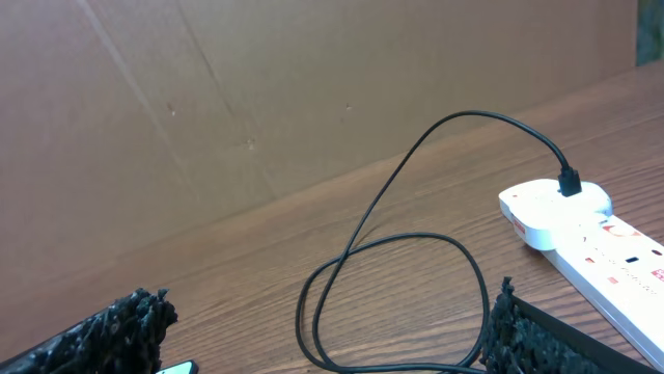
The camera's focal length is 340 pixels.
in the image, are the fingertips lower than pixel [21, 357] no
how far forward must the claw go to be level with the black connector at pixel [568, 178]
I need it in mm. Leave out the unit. 177
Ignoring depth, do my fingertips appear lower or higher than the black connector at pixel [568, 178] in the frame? lower
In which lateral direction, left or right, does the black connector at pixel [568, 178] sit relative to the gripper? right
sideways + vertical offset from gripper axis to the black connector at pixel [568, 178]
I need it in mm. right 191, then down 35
